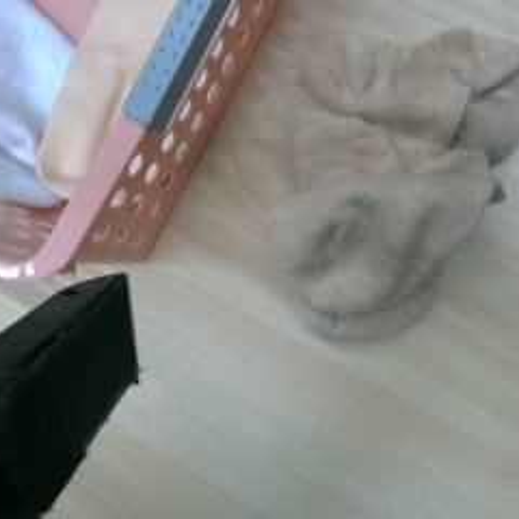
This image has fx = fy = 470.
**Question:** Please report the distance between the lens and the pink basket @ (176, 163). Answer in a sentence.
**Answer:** It's 21 cm away.

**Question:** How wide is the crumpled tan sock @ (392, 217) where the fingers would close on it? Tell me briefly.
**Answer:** Close to 10 cm.

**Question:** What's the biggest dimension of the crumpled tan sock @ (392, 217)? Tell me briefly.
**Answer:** 14 cm.

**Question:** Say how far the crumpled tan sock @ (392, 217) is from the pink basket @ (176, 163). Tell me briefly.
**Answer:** roughly 10 cm

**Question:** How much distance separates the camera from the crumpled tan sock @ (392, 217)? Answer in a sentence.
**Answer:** I'd say 19 cm.

